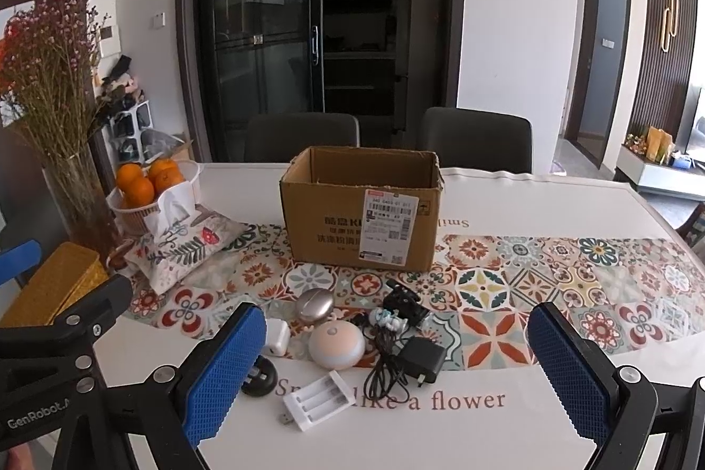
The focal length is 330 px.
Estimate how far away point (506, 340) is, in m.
0.412
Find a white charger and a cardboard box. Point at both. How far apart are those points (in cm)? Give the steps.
White charger: at (275, 327), depth ≈ 38.8 cm
Cardboard box: at (354, 205), depth ≈ 46.4 cm
Gap in the image plane ≈ 18.8 cm
Depth gap = 46.4 - 38.8 = 7.6 cm
Distance = √(gap in the image plane² + depth gap²) = √(18.8² + 7.6²) = 20.3 cm
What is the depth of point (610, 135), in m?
2.618
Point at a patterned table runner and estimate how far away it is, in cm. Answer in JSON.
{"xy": [628, 293], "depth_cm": 47.2}
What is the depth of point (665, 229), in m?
0.644
